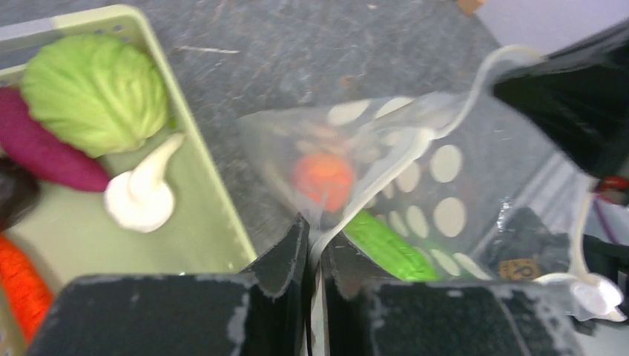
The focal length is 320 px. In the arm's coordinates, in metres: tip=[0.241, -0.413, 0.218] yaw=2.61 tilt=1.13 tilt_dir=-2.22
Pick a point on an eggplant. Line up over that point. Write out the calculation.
Eggplant: at (44, 151)
Where the gripper would land: (269, 239)
Gap right in the picture ~ -0.194 m
Gap up in the picture ~ 0.068 m
Picture right, in the arm's axes = (cos(yaw), sin(yaw)) = (cos(2.61), sin(2.61)) = (-0.862, 0.507)
Picture up, in the arm's axes = (-sin(yaw), cos(yaw)) = (-0.507, -0.862)
Move = gap right * picture right + gap up * picture up = -0.194 * (-0.862, 0.507) + 0.068 * (-0.507, -0.862) = (0.133, -0.157) m
Goal = tip + move = (0.241, -0.413) + (0.133, -0.157) = (0.374, -0.570) m
Distance to move = sqrt(0.133**2 + (-0.157)**2) = 0.206 m
Lined up already (within 0.02 m)? 0.206 >= 0.02, so no
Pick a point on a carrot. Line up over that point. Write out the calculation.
Carrot: at (18, 285)
Where the gripper would land: (269, 239)
Gap right in the picture ~ -0.204 m
Gap up in the picture ~ -0.040 m
Picture right, in the arm's axes = (cos(yaw), sin(yaw)) = (cos(2.61), sin(2.61)) = (-0.862, 0.507)
Picture up, in the arm's axes = (-sin(yaw), cos(yaw)) = (-0.507, -0.862)
Move = gap right * picture right + gap up * picture up = -0.204 * (-0.862, 0.507) + (-0.040) * (-0.507, -0.862) = (0.196, -0.069) m
Goal = tip + move = (0.241, -0.413) + (0.196, -0.069) = (0.437, -0.482) m
Distance to move = sqrt(0.196**2 + (-0.069)**2) = 0.208 m
Lined up already (within 0.02 m)? 0.208 >= 0.02, so no
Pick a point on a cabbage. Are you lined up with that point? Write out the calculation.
Cabbage: at (92, 93)
Where the gripper would land: (269, 239)
Gap right in the picture ~ -0.146 m
Gap up in the picture ~ 0.102 m
Picture right, in the arm's axes = (cos(yaw), sin(yaw)) = (cos(2.61), sin(2.61)) = (-0.862, 0.507)
Picture up, in the arm's axes = (-sin(yaw), cos(yaw)) = (-0.507, -0.862)
Move = gap right * picture right + gap up * picture up = -0.146 * (-0.862, 0.507) + 0.102 * (-0.507, -0.862) = (0.074, -0.162) m
Goal = tip + move = (0.241, -0.413) + (0.074, -0.162) = (0.315, -0.575) m
Distance to move = sqrt(0.074**2 + (-0.162)**2) = 0.178 m
Lined up (within 0.02 m)? 0.178 >= 0.02, so no
